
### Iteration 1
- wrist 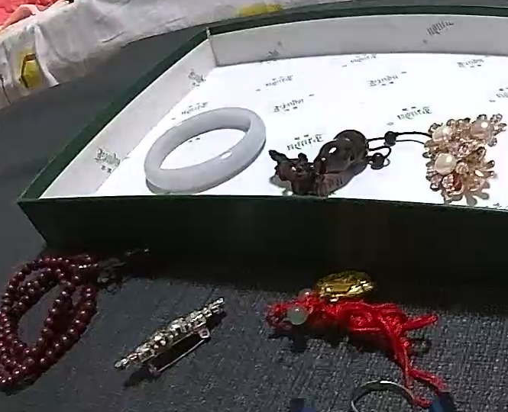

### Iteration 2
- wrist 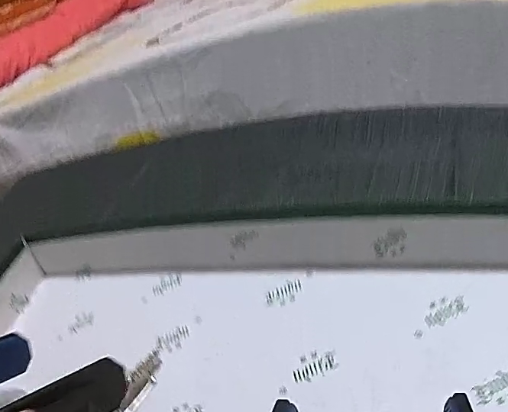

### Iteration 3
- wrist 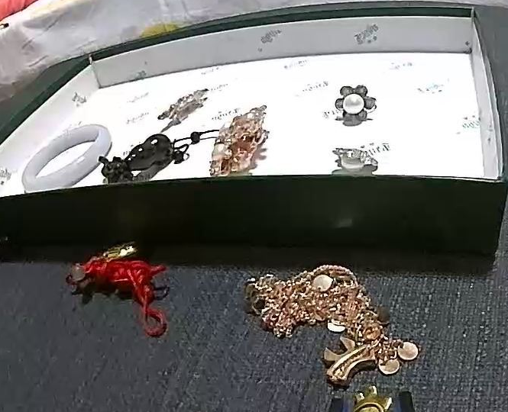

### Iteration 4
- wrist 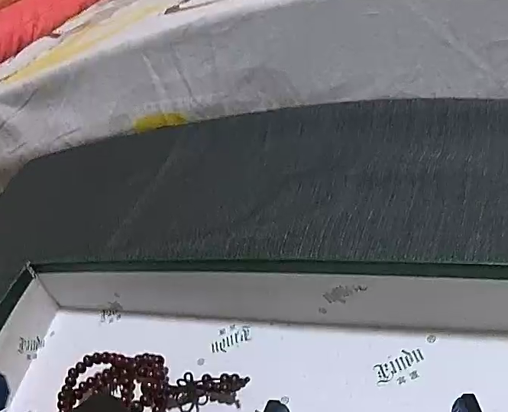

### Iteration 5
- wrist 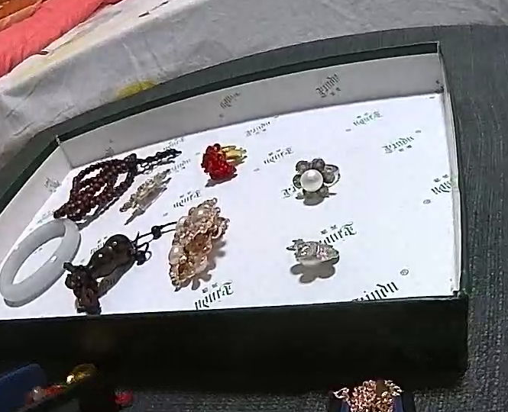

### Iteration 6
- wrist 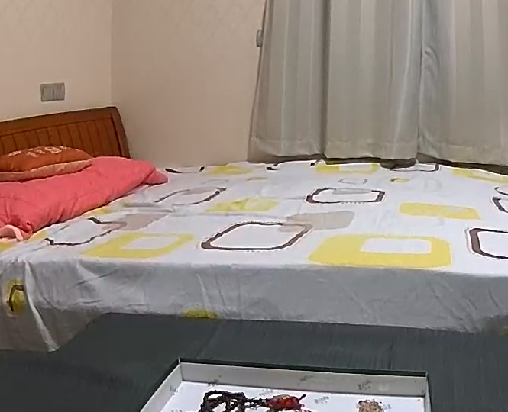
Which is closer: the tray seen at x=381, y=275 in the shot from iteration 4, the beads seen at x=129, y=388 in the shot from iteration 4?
The tray

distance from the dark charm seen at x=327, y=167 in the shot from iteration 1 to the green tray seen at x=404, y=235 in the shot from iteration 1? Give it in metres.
Approx. 0.068 metres

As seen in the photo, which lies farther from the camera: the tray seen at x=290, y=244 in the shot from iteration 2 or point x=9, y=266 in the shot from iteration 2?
Point x=9, y=266 in the shot from iteration 2

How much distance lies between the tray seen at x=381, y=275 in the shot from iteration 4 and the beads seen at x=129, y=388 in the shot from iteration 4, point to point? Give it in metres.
Approx. 0.118 metres

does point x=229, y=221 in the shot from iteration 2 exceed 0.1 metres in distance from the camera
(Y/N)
Y

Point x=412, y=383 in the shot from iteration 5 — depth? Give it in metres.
Approx. 0.137 metres

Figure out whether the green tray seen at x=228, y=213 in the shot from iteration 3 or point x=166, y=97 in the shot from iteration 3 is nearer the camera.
The green tray seen at x=228, y=213 in the shot from iteration 3

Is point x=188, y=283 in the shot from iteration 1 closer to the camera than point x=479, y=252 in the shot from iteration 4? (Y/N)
Y

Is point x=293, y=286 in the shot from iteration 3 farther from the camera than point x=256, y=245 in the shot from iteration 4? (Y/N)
N

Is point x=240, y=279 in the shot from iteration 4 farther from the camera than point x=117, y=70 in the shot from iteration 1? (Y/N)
N

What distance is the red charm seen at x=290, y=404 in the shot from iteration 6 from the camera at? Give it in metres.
Approx. 0.515 metres

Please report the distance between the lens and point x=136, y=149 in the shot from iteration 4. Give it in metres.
Approx. 0.446 metres

